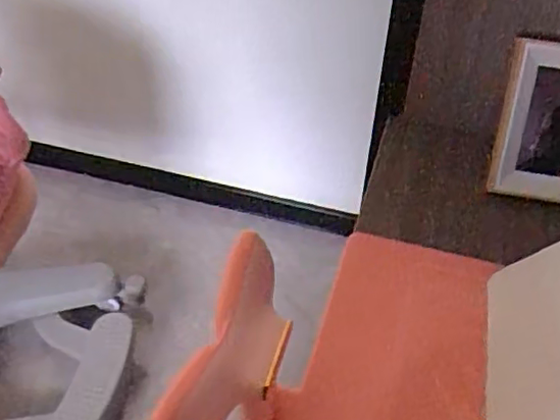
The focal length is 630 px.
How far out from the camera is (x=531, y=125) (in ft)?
2.414

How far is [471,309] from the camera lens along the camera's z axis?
62.1 cm

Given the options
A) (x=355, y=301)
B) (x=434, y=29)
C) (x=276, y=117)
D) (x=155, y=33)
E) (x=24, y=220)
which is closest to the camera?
(x=355, y=301)

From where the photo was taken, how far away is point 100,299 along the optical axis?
141.4 centimetres

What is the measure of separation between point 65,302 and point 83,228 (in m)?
0.397

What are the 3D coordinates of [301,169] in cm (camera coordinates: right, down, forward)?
(5.6, -10.3, 160.4)

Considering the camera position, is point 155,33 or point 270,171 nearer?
point 155,33

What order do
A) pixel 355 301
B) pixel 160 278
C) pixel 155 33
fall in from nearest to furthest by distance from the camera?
pixel 355 301, pixel 155 33, pixel 160 278

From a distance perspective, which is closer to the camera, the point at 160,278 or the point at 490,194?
the point at 490,194

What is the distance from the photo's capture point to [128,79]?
150.9 cm

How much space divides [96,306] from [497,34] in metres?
1.038

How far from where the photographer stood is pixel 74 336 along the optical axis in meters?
1.377

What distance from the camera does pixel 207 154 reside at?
5.401ft

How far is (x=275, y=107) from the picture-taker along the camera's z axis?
57.48 inches

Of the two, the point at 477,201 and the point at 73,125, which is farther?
the point at 73,125

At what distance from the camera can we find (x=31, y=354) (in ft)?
4.480

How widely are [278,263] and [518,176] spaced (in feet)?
3.553

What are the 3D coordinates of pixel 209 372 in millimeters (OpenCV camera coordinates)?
(-49, 115, 448)

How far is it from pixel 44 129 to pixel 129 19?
1.957 feet

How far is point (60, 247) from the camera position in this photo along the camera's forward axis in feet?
5.580

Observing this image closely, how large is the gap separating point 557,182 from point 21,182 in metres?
0.754

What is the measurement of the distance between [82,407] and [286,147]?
751 millimetres

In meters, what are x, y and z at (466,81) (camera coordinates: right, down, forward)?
(0.244, -0.168, 0.810)
